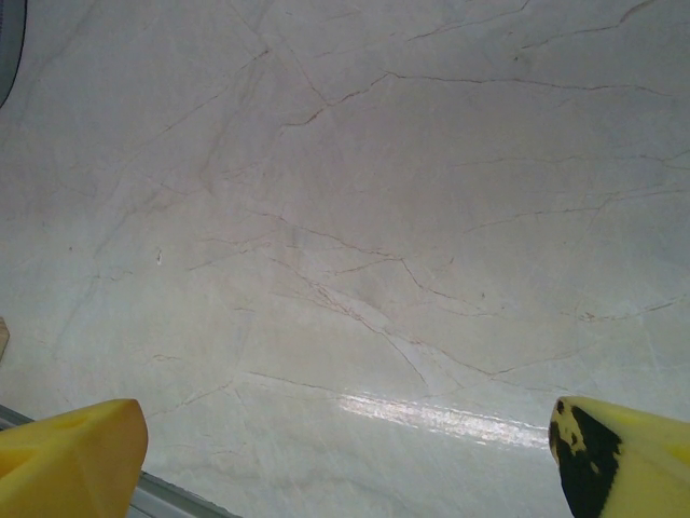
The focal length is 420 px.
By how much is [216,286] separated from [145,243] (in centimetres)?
8.4

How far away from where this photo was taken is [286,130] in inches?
9.16

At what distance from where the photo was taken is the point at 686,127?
5.40 inches

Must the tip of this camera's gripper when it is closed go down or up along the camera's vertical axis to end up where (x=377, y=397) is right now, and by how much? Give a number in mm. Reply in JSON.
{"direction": "down", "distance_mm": 31}

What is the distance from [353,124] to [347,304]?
8.9 centimetres

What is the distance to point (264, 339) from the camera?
247 millimetres

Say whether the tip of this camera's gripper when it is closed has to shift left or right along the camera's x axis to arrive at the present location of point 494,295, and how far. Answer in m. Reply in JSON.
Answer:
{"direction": "right", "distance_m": 0.062}

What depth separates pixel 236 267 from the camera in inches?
10.15

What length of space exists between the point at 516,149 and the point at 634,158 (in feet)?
0.129

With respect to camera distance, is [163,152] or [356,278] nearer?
[356,278]

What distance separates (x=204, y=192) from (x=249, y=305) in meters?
0.081

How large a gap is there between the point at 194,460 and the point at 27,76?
406mm

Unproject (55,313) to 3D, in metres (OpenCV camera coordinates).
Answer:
(-0.271, 0.051, 0.401)

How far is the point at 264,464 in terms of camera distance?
0.250 m

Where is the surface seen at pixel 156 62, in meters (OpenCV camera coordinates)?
(-0.130, -0.140, 0.297)

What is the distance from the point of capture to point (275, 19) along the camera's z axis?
0.770ft

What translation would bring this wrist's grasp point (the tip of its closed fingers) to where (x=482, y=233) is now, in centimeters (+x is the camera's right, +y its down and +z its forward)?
(5.7, -4.6, 8.2)

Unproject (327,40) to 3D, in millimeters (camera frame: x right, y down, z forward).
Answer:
(-7, -113, 216)

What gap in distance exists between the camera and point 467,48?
0.176 m

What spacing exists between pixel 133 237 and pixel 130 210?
2.1cm

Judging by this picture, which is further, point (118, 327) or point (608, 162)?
point (118, 327)

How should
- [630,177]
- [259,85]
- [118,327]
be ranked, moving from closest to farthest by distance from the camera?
[630,177] < [259,85] < [118,327]

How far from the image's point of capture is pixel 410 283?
19.4 centimetres

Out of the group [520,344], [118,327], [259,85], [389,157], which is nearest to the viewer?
[520,344]

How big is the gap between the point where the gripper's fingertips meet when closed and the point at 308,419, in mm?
147

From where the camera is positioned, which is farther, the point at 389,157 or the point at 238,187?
the point at 238,187

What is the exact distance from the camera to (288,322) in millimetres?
236
